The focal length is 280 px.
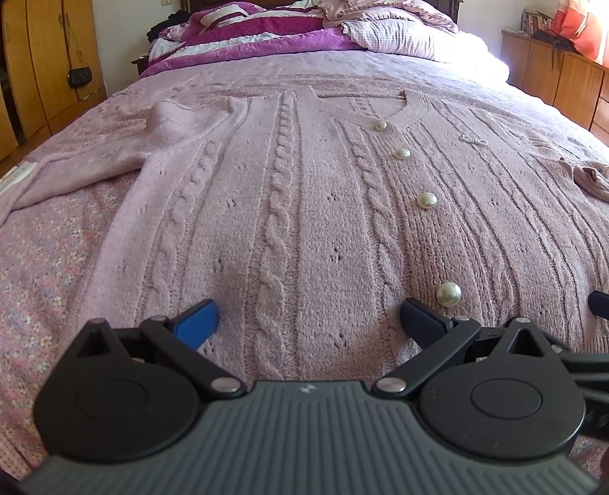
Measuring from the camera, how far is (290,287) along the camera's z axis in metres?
0.148

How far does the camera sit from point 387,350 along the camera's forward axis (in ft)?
0.405

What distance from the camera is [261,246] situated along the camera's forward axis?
0.167 m

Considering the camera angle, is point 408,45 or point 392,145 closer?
point 392,145

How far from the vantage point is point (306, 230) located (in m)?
0.175

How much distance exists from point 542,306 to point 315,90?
435 millimetres

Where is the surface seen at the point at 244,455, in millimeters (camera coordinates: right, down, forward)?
(-12, 41, 39)

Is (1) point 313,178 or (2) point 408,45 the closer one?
(1) point 313,178

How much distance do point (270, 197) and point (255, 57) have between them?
112.5 centimetres

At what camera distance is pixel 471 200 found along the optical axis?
0.649 feet

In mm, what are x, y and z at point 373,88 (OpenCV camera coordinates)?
(114, -255, 443)

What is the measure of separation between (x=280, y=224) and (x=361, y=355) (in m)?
0.095

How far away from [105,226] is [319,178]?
0.177 meters

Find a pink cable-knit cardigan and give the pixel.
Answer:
(304, 213)

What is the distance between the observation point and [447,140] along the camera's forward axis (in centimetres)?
27.9

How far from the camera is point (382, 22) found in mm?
975

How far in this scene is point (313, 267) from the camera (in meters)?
0.157

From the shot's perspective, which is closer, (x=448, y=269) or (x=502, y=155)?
(x=448, y=269)
